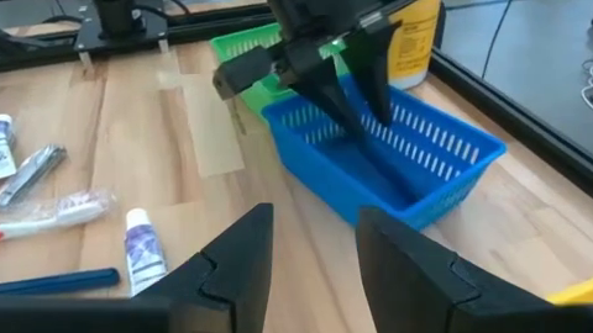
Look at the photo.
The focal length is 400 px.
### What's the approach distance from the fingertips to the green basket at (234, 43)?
37.7 cm

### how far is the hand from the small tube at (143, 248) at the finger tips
19.3 cm

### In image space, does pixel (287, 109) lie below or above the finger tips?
above

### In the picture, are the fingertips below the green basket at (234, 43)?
yes

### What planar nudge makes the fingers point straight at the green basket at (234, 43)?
6.9 cm left and 0.9 cm up

